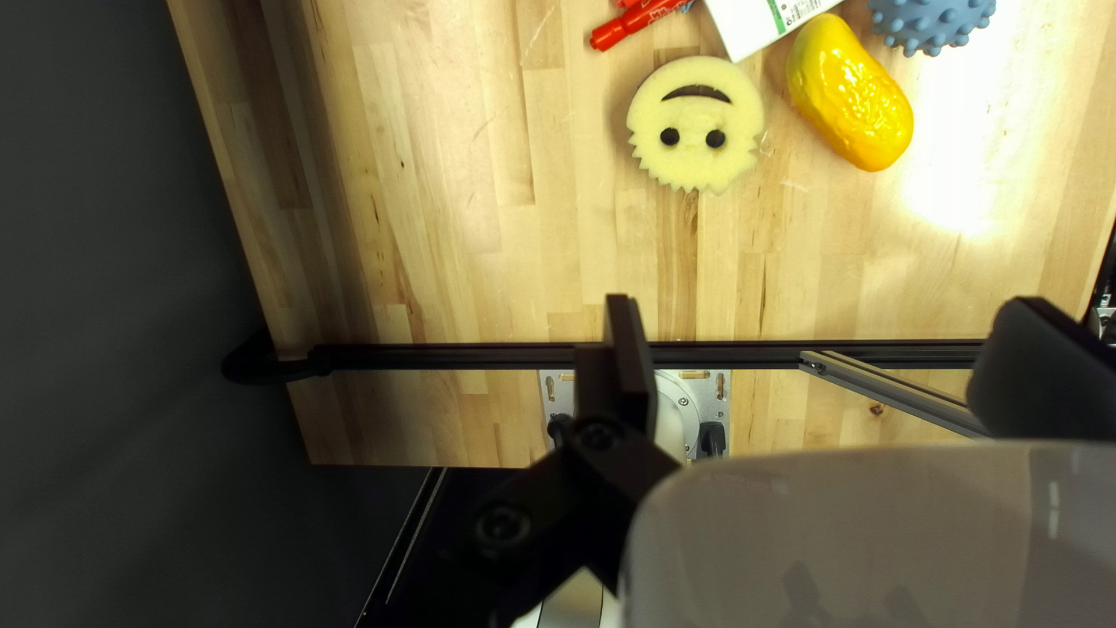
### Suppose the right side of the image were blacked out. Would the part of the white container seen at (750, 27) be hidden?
yes

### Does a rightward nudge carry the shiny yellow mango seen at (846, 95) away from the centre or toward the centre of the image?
away from the centre

